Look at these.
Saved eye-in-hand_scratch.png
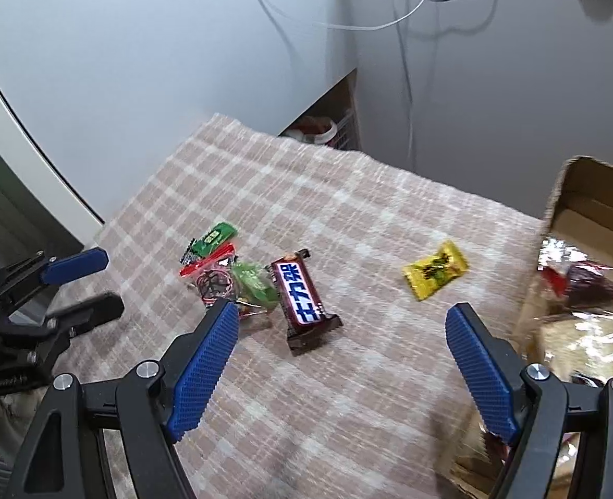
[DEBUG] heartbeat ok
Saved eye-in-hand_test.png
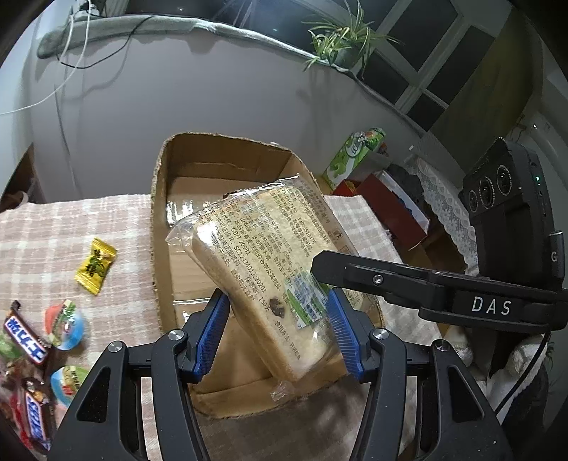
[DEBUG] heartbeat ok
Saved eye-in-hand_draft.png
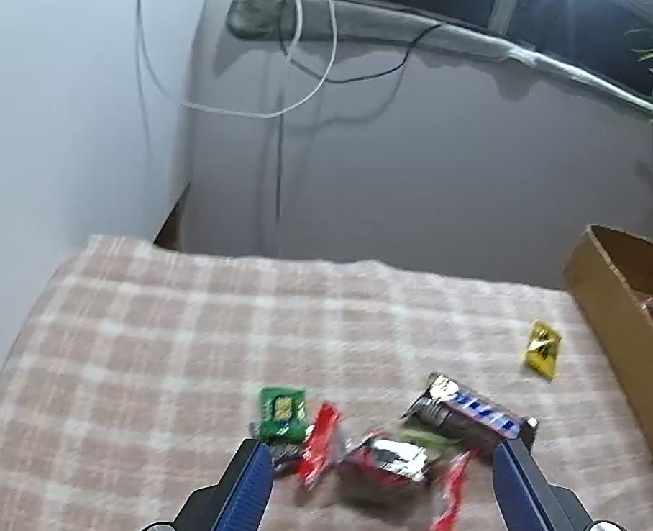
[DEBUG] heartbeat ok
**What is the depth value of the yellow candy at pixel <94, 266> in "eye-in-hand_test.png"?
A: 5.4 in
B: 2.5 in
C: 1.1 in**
A

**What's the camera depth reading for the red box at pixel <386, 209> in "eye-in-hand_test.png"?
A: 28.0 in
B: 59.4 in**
A

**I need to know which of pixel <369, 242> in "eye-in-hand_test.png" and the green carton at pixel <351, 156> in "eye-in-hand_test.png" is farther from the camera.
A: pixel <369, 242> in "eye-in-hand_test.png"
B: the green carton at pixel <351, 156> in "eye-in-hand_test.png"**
B

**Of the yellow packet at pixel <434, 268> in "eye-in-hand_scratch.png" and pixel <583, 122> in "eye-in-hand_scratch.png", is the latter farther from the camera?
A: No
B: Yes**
B

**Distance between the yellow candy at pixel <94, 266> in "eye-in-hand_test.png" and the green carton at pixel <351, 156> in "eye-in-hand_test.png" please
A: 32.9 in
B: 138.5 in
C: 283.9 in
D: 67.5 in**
A

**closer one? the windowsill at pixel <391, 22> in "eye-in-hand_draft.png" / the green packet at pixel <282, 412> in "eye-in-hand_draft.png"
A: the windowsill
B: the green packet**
B

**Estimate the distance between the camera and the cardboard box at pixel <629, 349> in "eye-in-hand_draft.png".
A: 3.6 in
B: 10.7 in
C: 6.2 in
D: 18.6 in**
B

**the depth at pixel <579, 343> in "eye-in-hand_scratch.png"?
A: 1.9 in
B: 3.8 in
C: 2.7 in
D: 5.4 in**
D

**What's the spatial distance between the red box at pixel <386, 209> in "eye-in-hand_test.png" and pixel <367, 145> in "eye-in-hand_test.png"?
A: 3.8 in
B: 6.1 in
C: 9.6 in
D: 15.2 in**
C

